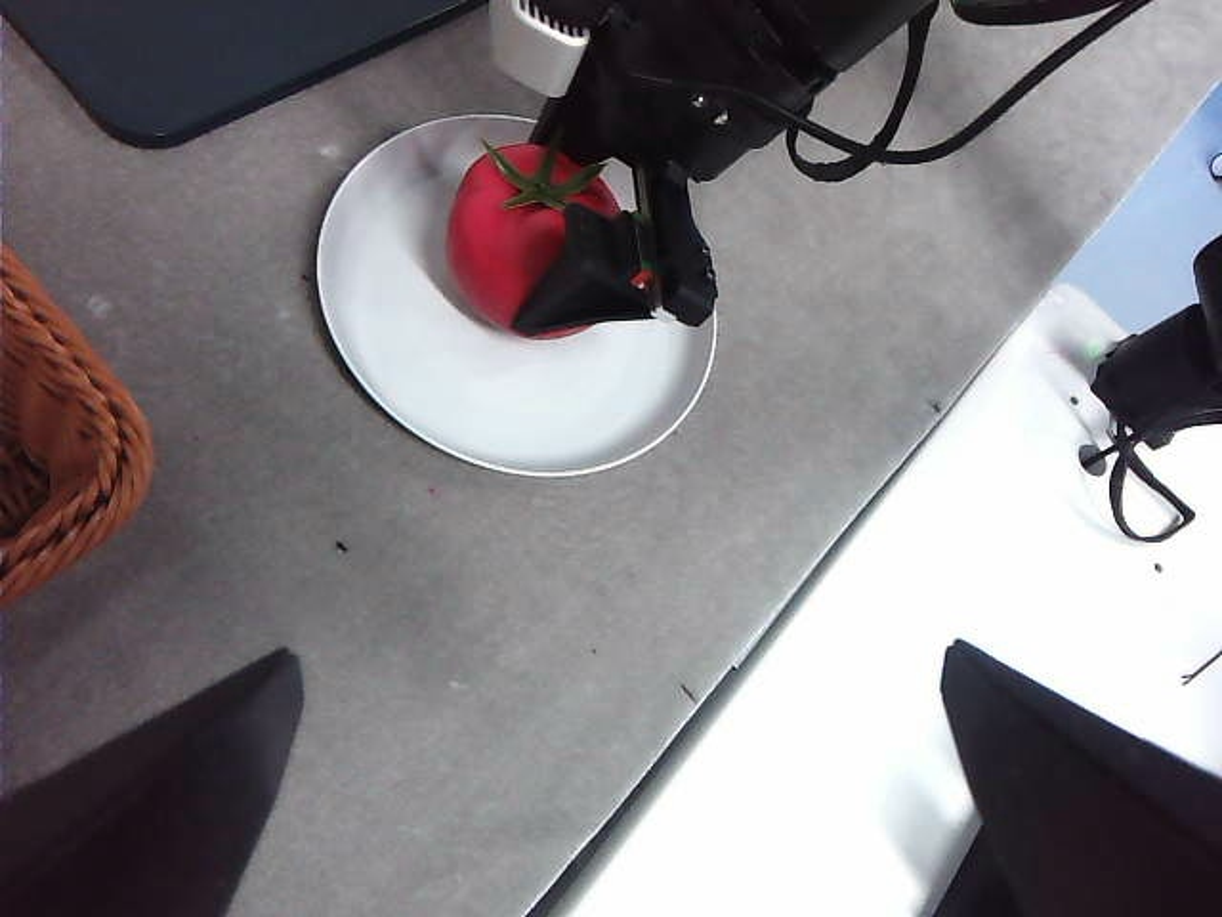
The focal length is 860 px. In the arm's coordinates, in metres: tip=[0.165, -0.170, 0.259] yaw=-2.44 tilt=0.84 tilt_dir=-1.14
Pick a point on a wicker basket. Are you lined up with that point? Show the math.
Wicker basket: at (73, 430)
Going straight down, the gripper lands at: (453, 799)
Error right in the picture ≈ -0.137 m
Error up in the picture ≈ 0.106 m
Picture right, in the arm's axes = (cos(yaw), sin(yaw)) = (cos(-2.44), sin(-2.44)) = (-0.764, -0.645)
Picture up, in the arm's axes = (-sin(yaw), cos(yaw)) = (0.645, -0.764)
Move = error right * picture right + error up * picture up = -0.137 * (-0.764, -0.645) + 0.106 * (0.645, -0.764) = (0.173, 0.007) m
Goal = tip + move = (0.165, -0.170) + (0.173, 0.007) = (0.338, -0.163) m
Length of the move = sqrt(0.173^2 + 0.007^2) = 0.173 m
Lined up (within 0.02 m)? 0.173 >= 0.02, so no
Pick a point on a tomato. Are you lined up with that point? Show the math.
Tomato: at (506, 218)
Going straight down, the gripper lands at: (453, 799)
Error right in the picture ≈ -0.003 m
Error up in the picture ≈ 0.213 m
Picture right, in the arm's axes = (cos(yaw), sin(yaw)) = (cos(-2.44), sin(-2.44)) = (-0.764, -0.645)
Picture up, in the arm's axes = (-sin(yaw), cos(yaw)) = (0.645, -0.764)
Move = error right * picture right + error up * picture up = -0.003 * (-0.764, -0.645) + 0.213 * (0.645, -0.764) = (0.140, -0.161) m
Goal = tip + move = (0.165, -0.170) + (0.140, -0.161) = (0.305, -0.331) m
Length of the move = sqrt(0.140^2 + (-0.161)^2) = 0.213 m
Lined up (within 0.02 m)? 0.213 >= 0.02, so no
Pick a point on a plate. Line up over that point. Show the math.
Plate: at (583, 402)
Going straight down, the gripper lands at: (453, 799)
Error right in the picture ≈ 0.045 m
Error up in the picture ≈ 0.173 m
Picture right, in the arm's axes = (cos(yaw), sin(yaw)) = (cos(-2.44), sin(-2.44)) = (-0.764, -0.645)
Picture up, in the arm's axes = (-sin(yaw), cos(yaw)) = (0.645, -0.764)
Move = error right * picture right + error up * picture up = 0.045 * (-0.764, -0.645) + 0.173 * (0.645, -0.764) = (0.077, -0.161) m
Goal = tip + move = (0.165, -0.170) + (0.077, -0.161) = (0.242, -0.331) m
Length of the move = sqrt(0.077^2 + (-0.161)^2) = 0.178 m
Lined up before moving (within 0.02 m)? 0.178 >= 0.02, so no
